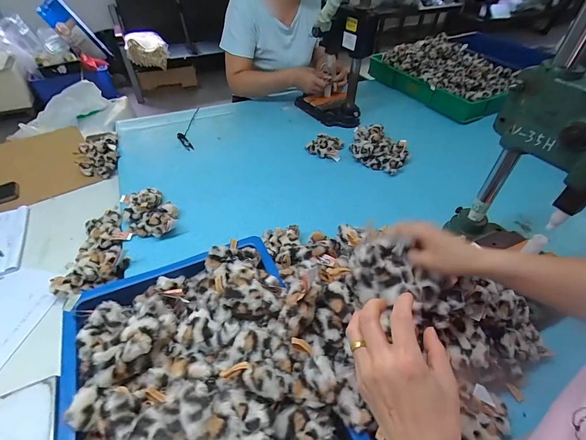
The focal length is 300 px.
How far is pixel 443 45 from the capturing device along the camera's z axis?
1.212 meters

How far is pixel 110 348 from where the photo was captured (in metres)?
0.381

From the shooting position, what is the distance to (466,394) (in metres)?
0.441

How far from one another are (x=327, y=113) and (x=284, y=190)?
0.320m

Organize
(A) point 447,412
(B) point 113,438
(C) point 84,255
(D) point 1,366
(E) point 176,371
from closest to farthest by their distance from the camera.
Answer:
(A) point 447,412 → (B) point 113,438 → (E) point 176,371 → (D) point 1,366 → (C) point 84,255

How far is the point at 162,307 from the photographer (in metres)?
0.428

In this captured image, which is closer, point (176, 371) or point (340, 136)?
point (176, 371)

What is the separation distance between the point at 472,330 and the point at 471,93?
3.049 feet

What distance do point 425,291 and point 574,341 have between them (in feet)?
1.075

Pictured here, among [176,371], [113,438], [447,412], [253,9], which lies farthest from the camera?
[253,9]

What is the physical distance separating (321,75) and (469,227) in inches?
27.18

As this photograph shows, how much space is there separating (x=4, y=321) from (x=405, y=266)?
28.31 inches

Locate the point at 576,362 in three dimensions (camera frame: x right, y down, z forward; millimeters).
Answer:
(463, 233, 493)

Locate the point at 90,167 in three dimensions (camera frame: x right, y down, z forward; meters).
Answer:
(-0.574, -0.150, 0.857)

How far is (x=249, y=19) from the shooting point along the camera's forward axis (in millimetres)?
1039

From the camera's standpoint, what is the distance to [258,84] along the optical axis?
1.196 metres

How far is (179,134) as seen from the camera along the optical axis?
0.971 metres

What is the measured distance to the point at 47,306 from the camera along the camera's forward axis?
1.930 ft

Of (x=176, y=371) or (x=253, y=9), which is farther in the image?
(x=253, y=9)

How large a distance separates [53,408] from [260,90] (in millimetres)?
1165

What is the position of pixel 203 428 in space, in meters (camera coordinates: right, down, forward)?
(-0.081, 0.188, 0.272)

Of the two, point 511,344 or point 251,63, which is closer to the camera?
point 511,344

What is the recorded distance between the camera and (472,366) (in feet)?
1.414
